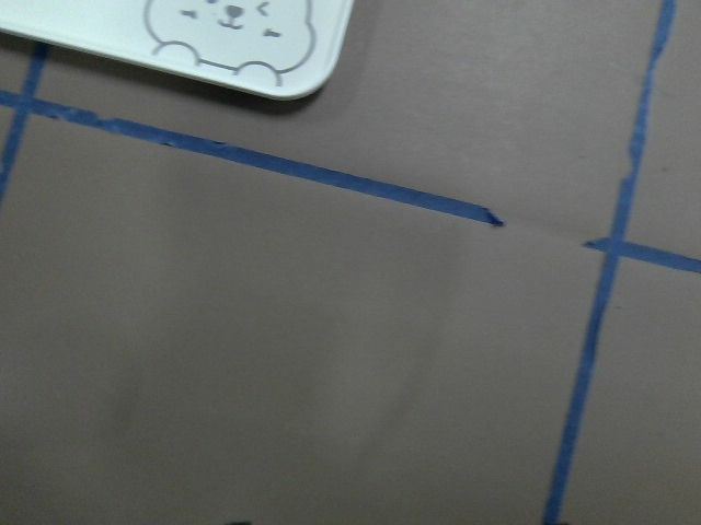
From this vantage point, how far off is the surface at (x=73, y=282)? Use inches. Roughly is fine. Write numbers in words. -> thirteen inches
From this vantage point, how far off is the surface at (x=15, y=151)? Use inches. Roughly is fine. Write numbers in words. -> thirteen inches
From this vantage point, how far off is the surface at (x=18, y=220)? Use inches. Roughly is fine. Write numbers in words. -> thirteen inches
